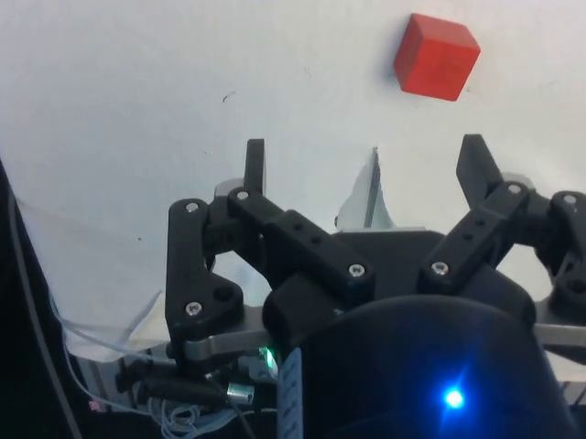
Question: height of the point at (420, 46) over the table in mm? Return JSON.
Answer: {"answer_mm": 50}

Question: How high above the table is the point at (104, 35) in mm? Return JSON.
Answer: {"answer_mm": 0}

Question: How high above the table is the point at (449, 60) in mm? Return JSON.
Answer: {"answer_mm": 51}

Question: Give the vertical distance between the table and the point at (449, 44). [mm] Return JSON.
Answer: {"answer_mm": 51}

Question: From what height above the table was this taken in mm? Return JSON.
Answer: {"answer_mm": 473}

